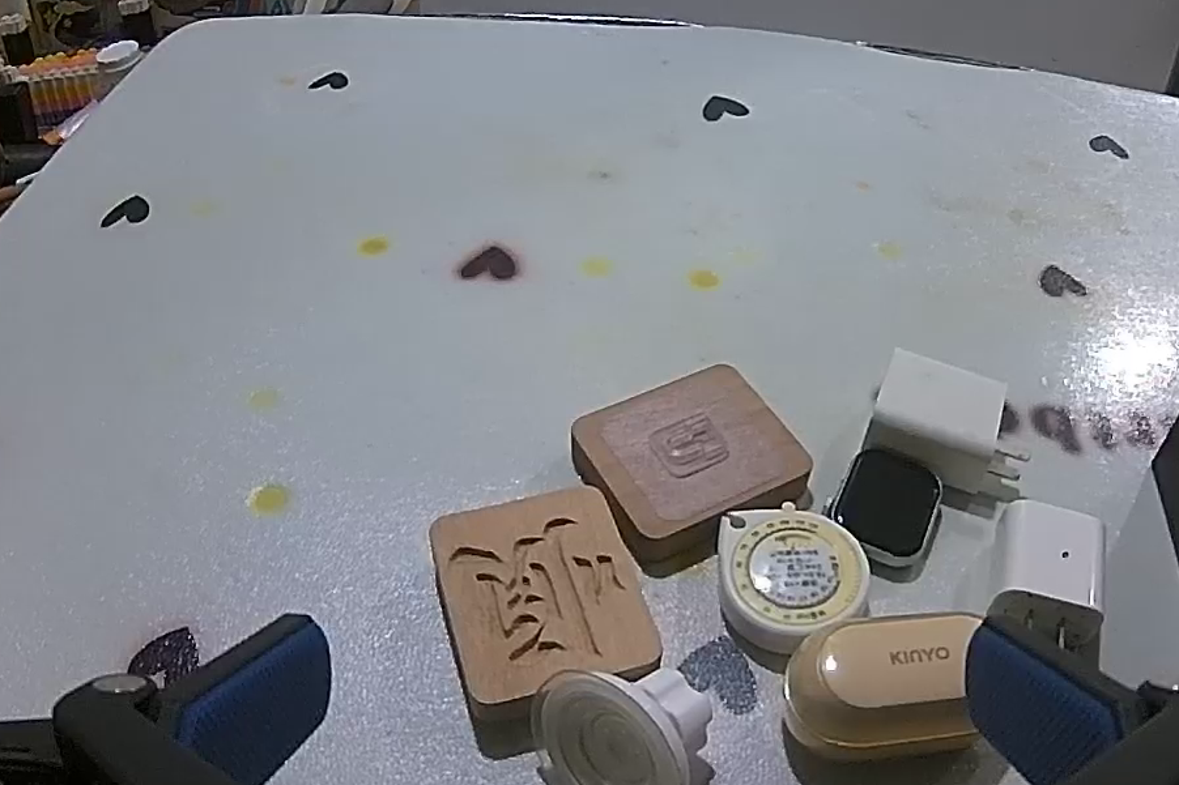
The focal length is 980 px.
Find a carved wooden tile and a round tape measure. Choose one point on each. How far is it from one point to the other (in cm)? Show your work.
Carved wooden tile: at (536, 579), depth ≈ 31.4 cm
Round tape measure: at (791, 567), depth ≈ 32.3 cm
Difference in the image plane ≈ 8.5 cm
Depth difference = 32.3 − 31.4 = 0.9 cm
Straight-line distance = √(difference in the image plane² + depth difference²) = √(8.5² + 0.9²) = 8.5 cm
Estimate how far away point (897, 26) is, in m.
1.182
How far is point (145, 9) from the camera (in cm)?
87.0
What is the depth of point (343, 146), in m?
0.518
